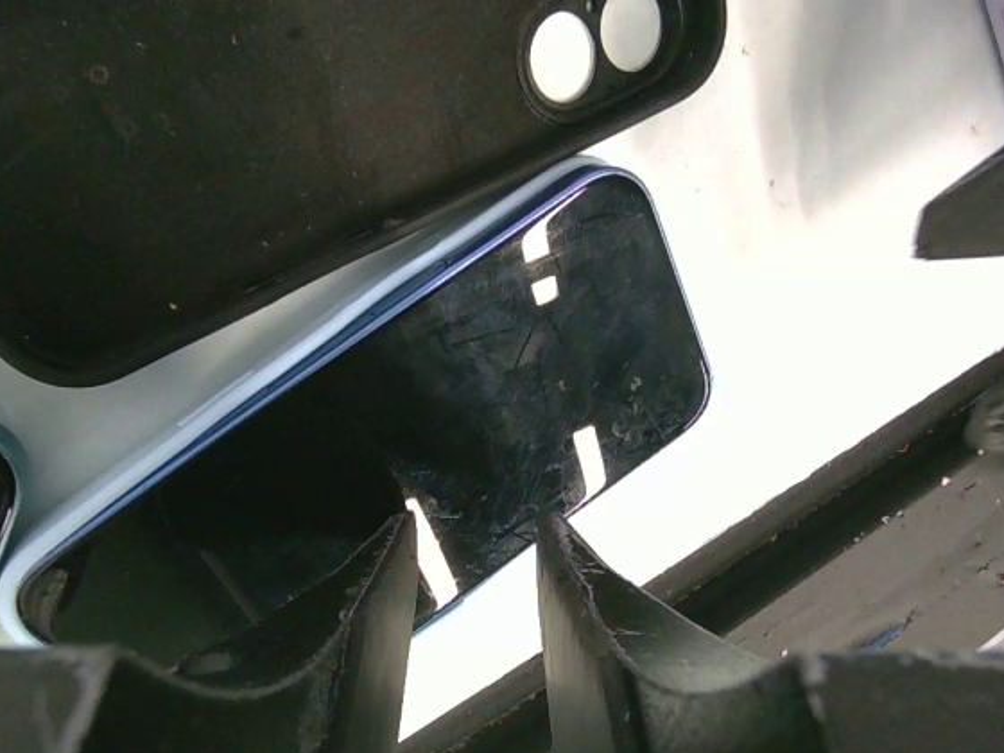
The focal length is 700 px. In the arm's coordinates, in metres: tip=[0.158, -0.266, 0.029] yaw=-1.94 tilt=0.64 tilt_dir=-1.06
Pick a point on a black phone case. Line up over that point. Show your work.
Black phone case: pixel (128, 174)
Where the gripper would land: (454, 501)
Error right in the picture ≈ -0.054 m
Error up in the picture ≈ 0.070 m
Picture right, in the arm's axes = (cos(yaw), sin(yaw)) = (cos(-1.94), sin(-1.94)) = (-0.361, -0.933)
Picture up, in the arm's axes = (-sin(yaw), cos(yaw)) = (0.933, -0.361)
Move = error right * picture right + error up * picture up = -0.054 * (-0.361, -0.933) + 0.070 * (0.933, -0.361) = (0.085, 0.025) m
Goal = tip + move = (0.158, -0.266) + (0.085, 0.025) = (0.243, -0.241) m
Length of the move = sqrt(0.085^2 + 0.025^2) = 0.089 m
Already lined up (within 0.02 m)? 0.089 >= 0.02, so no
